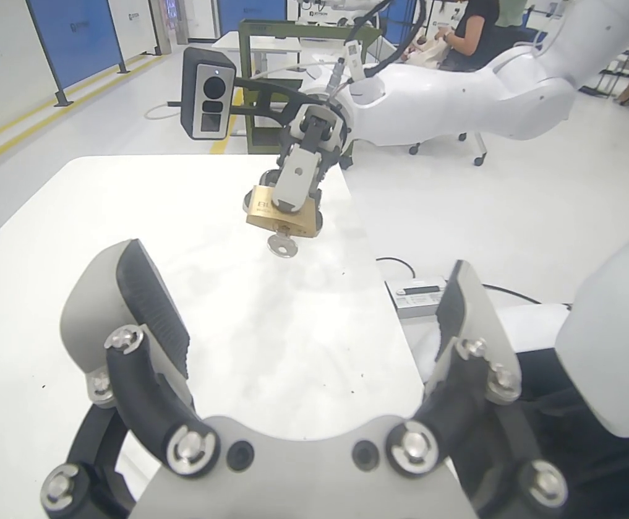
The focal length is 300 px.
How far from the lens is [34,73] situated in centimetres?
222.5

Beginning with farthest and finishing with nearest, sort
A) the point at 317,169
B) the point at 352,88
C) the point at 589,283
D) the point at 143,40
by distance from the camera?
the point at 143,40 → the point at 589,283 → the point at 352,88 → the point at 317,169

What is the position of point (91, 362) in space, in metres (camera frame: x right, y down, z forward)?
(-0.061, 0.028, 0.079)

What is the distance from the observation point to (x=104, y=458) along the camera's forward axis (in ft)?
0.238

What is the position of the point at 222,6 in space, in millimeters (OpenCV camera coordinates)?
(-1390, -3810, 4140)

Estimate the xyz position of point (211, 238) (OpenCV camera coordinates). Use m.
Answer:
(-0.159, -0.033, 0.456)

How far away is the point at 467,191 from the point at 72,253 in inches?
80.30

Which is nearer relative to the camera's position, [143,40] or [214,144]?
[214,144]

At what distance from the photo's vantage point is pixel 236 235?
46.4 cm

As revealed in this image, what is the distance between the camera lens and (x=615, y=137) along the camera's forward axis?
2878mm

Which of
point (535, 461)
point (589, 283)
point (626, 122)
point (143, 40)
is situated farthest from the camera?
point (143, 40)

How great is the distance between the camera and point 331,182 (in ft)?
1.975

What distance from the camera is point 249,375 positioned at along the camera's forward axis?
0.306 m

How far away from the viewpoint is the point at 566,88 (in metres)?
0.370

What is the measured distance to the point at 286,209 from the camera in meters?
0.188

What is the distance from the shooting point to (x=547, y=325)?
670mm

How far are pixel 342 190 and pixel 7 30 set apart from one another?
3.146 meters

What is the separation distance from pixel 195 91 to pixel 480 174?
7.508ft

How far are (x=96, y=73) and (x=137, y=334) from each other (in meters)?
4.613

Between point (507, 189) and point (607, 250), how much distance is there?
2.159 feet

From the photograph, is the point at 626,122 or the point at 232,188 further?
the point at 626,122

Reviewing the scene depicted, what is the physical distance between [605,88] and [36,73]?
6734 millimetres

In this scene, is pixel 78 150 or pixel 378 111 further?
pixel 78 150
